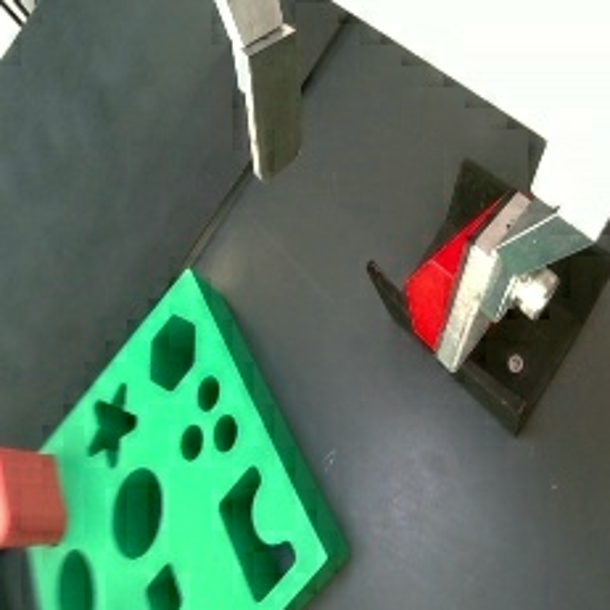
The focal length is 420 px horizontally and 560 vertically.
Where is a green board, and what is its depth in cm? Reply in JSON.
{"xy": [199, 524], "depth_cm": 31.2}
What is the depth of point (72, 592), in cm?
35.5
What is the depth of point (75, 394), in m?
0.437
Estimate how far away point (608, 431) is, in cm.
27.5
